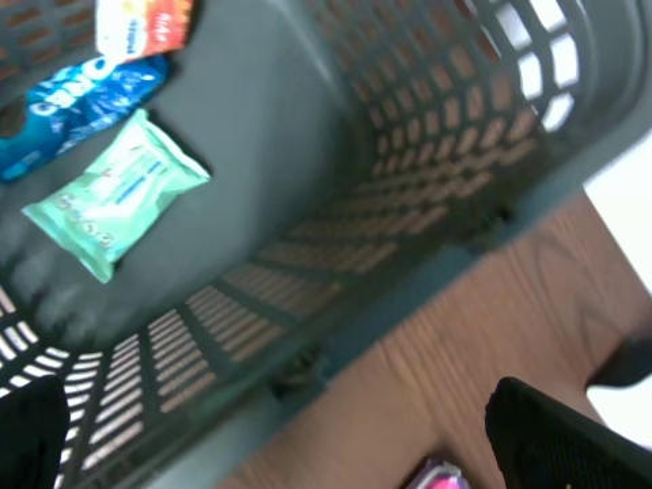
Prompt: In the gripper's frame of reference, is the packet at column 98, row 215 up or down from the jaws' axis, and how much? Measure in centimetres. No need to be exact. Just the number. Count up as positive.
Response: -6

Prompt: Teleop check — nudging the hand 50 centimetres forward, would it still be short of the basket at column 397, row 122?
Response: no

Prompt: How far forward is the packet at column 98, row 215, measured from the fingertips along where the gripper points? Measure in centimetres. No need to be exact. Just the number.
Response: 25

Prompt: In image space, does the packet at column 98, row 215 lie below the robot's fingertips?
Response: no

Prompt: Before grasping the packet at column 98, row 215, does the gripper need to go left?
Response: yes

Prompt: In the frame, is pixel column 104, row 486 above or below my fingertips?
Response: below

